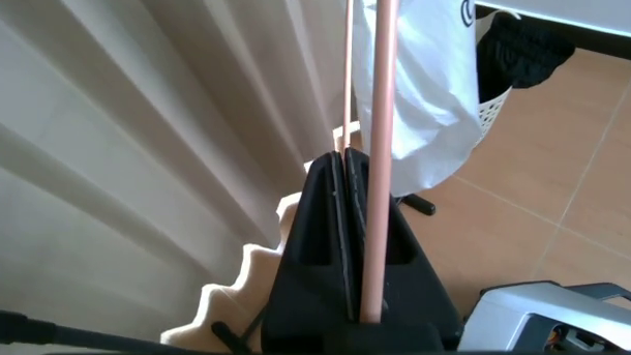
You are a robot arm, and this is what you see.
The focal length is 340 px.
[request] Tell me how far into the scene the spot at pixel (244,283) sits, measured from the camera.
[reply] 123.5 cm
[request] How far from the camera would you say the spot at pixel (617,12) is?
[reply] 127.3 cm
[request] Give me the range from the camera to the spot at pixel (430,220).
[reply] 119.3 cm
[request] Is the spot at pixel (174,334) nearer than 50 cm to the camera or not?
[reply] nope
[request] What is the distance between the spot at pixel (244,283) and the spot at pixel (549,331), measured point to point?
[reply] 91.6 cm
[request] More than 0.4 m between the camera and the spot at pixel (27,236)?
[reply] yep
